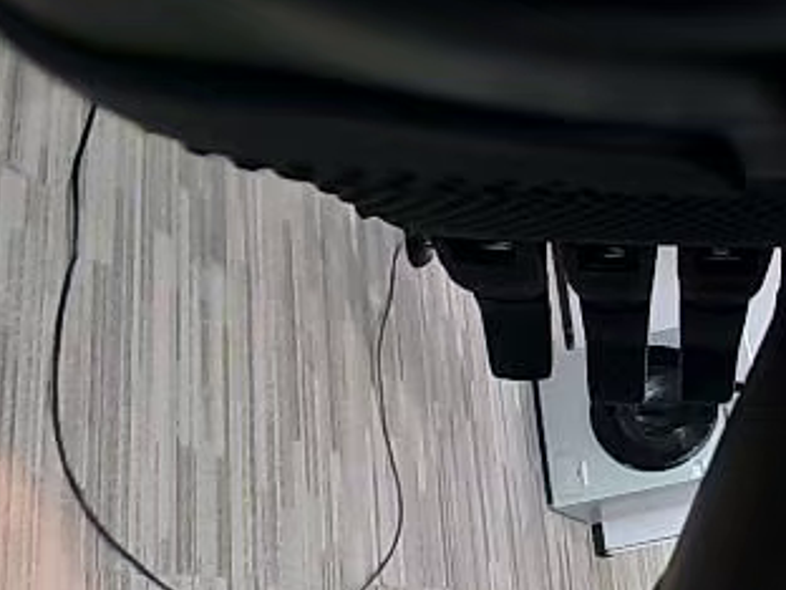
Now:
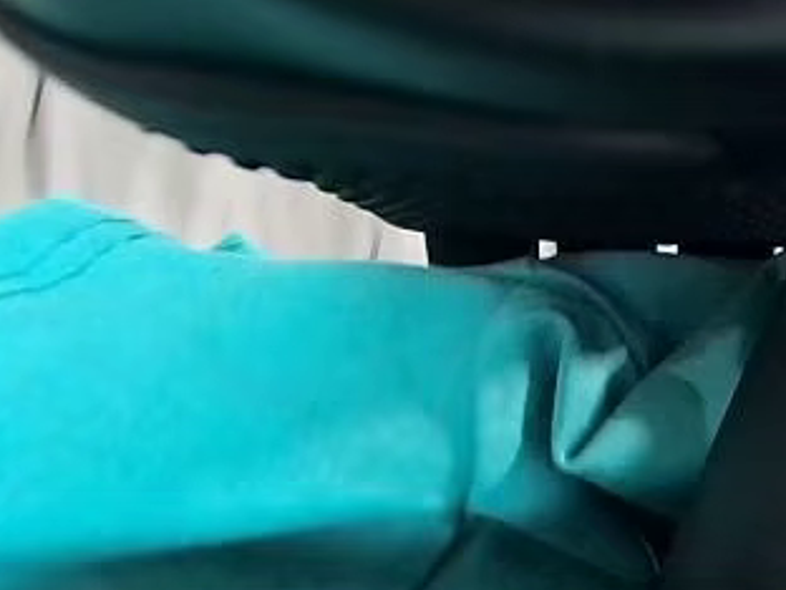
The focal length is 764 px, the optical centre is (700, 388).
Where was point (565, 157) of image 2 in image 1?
on the gripper
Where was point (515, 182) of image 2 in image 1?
on the gripper
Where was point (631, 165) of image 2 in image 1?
on the gripper
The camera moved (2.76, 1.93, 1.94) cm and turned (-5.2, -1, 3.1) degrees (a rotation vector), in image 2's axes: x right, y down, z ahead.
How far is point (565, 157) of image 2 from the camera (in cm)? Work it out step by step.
Same point in image 1: it moves with the camera, so can't triangulate
Depth ≈ 7.7 cm
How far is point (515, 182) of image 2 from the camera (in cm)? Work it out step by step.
Same point in image 1: it moves with the camera, so can't triangulate
Depth ≈ 8.3 cm
